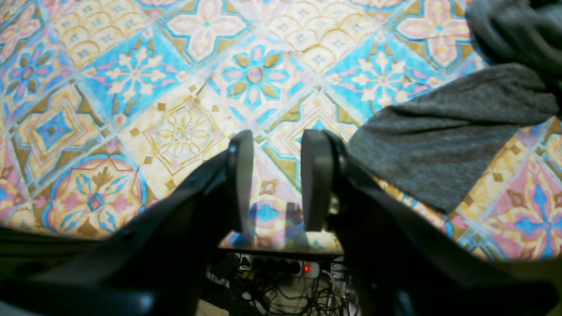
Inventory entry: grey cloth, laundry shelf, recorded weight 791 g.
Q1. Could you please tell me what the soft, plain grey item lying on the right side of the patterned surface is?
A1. It is a piece of grey cloth, possibly a garment.

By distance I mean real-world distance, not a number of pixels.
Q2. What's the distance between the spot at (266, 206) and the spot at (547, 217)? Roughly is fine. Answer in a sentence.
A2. In the real scene, the spot at (266, 206) and the spot at (547, 217) are separated by 9 inches, point to point.

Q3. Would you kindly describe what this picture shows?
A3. A two-fingered gripper is held over a surface with a colourful tile pattern, with a grey cloth lying to the right and some cables visible in the dark area below.

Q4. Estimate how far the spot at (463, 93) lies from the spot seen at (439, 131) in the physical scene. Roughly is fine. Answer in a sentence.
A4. Going straight from the spot seen at (439, 131) to the spot at (463, 93) covers 2 inches.

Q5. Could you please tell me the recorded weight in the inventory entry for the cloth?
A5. 791 g

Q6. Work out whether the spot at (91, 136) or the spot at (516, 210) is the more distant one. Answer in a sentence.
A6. Between the spot at (516, 210) and the spot at (91, 136), the one that lies farther from the camera is the spot at (91, 136).

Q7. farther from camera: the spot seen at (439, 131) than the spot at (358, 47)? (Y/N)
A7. N.

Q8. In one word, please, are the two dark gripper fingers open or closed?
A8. Open

